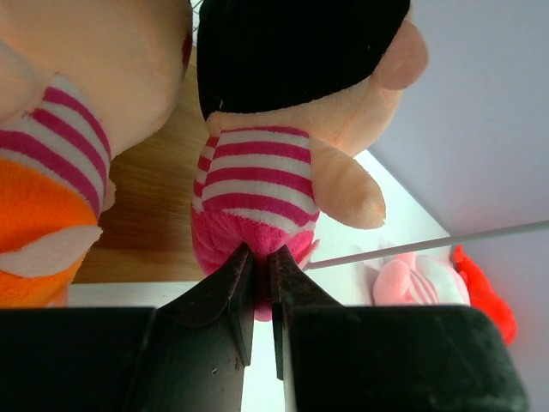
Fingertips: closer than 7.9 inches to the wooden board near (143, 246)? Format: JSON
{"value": true}
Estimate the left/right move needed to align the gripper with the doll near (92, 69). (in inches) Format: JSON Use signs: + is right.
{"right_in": -2.1}
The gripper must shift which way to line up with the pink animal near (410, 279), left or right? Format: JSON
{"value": "right"}
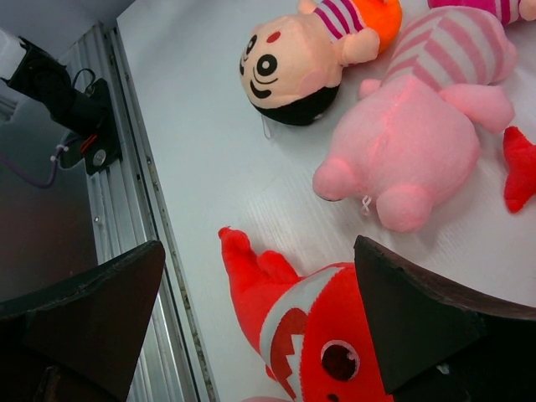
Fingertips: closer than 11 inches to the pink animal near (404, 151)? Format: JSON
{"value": true}
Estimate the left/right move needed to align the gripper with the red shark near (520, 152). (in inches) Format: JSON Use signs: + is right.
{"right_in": 7.7}
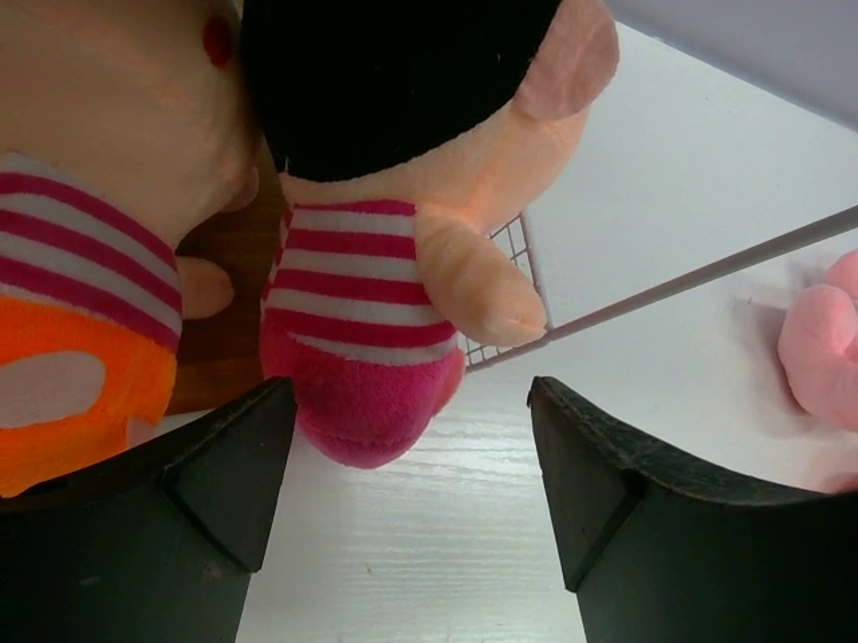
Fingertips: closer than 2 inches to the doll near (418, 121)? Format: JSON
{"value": false}
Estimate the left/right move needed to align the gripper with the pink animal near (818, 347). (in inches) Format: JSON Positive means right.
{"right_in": 9.5}
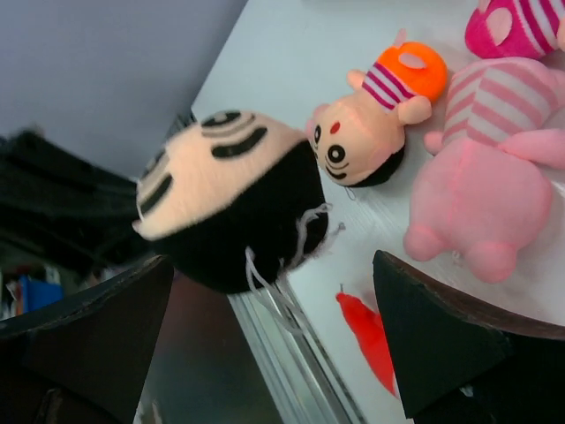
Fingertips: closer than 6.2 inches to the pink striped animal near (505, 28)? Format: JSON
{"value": false}
